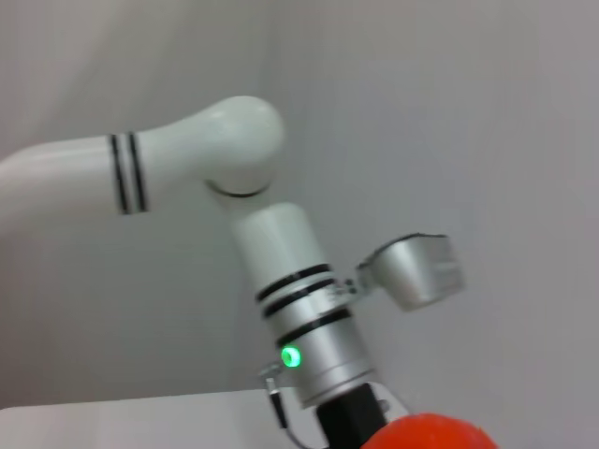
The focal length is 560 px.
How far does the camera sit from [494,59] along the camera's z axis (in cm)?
66.8

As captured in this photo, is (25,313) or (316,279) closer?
(316,279)

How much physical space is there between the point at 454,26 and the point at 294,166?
500 millimetres

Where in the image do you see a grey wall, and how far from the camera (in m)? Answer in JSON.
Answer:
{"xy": [449, 112], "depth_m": 0.733}

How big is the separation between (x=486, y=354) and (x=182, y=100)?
891 mm

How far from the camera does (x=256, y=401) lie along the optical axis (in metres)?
0.824

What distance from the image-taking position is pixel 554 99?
588 mm

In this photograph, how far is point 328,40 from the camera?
1041 millimetres

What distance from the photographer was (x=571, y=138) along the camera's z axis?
0.568 m

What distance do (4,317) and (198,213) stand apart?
55.1cm

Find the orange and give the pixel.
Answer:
[430,435]

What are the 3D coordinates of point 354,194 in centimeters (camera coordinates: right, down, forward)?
(8.1, -5.3, 94.8)

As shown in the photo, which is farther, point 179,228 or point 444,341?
point 179,228

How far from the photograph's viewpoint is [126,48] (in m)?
1.230

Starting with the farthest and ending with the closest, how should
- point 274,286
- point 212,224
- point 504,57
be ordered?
point 212,224 > point 504,57 > point 274,286

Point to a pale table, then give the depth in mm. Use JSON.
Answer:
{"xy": [132, 426], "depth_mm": 737}

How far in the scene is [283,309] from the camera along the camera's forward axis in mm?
463

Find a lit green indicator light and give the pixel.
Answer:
(292,355)

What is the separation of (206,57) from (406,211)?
67.6cm

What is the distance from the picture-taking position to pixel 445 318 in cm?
74.3

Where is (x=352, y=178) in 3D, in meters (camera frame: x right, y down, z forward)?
(0.078, -0.080, 0.951)
